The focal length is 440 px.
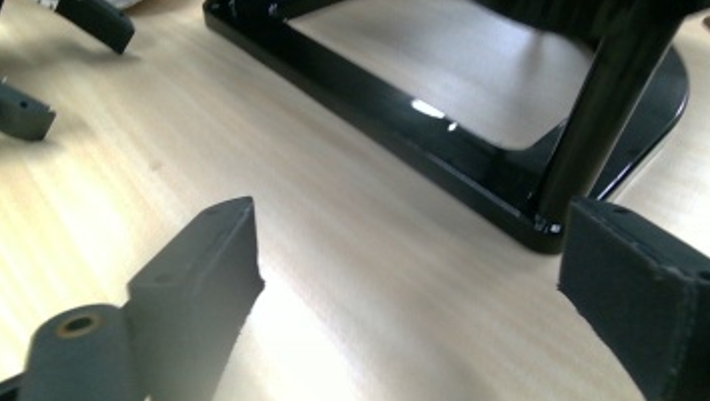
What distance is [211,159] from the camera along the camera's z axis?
20.3cm

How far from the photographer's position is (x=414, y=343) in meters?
0.142

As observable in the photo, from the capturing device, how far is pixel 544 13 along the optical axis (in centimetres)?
10.5

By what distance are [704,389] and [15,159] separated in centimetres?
25.7

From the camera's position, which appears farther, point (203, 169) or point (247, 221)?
point (203, 169)

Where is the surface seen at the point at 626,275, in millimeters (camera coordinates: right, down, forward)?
(48, 13, 76)

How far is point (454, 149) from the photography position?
18.6 cm

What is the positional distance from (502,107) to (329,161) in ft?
0.325

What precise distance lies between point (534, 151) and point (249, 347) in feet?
0.447

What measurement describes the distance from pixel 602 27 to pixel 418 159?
0.314ft

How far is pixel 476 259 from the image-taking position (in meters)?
0.163

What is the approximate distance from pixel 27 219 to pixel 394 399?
0.161 meters

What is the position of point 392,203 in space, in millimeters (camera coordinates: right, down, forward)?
(16, 1, 182)

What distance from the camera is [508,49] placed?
268 millimetres

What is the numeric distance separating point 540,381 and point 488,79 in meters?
0.170

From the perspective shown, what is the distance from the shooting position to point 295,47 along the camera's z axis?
0.810 ft

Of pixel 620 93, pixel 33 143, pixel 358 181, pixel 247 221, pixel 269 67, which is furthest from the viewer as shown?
pixel 269 67

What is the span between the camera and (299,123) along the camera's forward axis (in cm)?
22.0

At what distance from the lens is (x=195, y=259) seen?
0.241 feet

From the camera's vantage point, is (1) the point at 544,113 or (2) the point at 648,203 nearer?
(2) the point at 648,203

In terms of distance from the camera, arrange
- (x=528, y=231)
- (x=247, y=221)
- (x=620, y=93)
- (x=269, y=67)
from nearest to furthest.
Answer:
(x=247, y=221), (x=620, y=93), (x=528, y=231), (x=269, y=67)

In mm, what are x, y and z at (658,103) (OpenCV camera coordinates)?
(151, -48, 209)

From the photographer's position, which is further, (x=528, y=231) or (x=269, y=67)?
(x=269, y=67)
